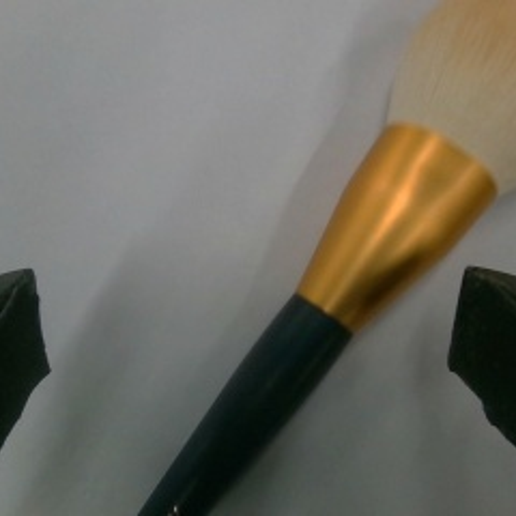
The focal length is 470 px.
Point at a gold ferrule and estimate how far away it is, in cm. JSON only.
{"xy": [418, 196], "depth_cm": 10.2}
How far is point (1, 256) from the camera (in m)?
0.130
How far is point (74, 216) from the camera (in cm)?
13.1
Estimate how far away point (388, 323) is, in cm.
12.3
